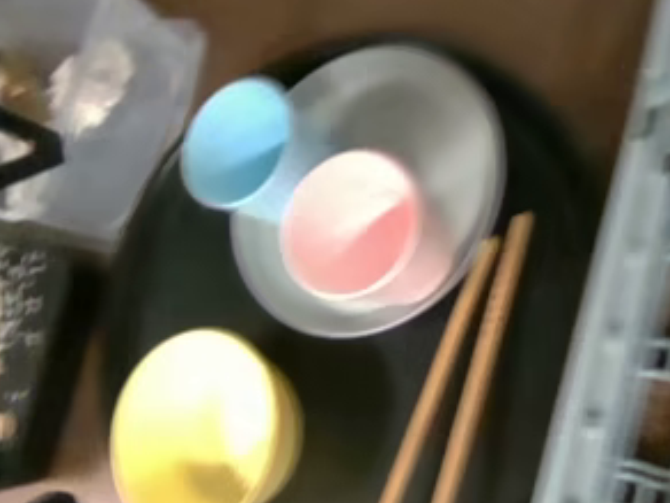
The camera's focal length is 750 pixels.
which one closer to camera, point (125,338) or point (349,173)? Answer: Point (349,173).
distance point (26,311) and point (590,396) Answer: Around 48.0 cm.
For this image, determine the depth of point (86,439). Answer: Around 55.9 cm.
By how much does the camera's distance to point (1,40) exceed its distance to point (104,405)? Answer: Around 21.4 cm.
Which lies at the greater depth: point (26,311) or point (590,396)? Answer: Point (26,311).
